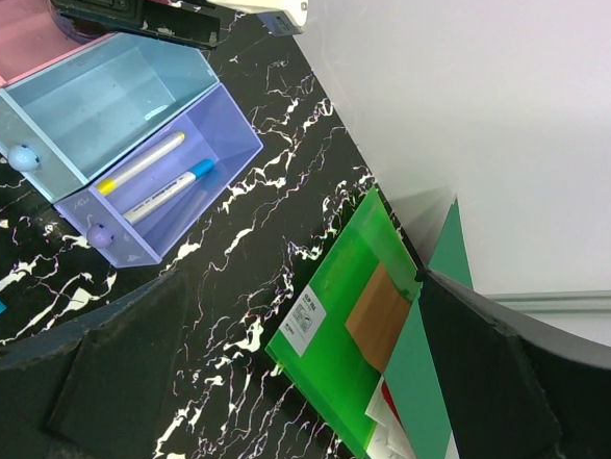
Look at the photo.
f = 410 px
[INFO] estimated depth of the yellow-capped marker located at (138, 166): 377 mm
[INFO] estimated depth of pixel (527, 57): 462 mm
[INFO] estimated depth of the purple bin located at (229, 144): 433 mm
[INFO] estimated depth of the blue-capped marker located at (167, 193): 390 mm
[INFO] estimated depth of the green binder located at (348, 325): 562 mm
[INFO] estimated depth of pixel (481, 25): 462 mm
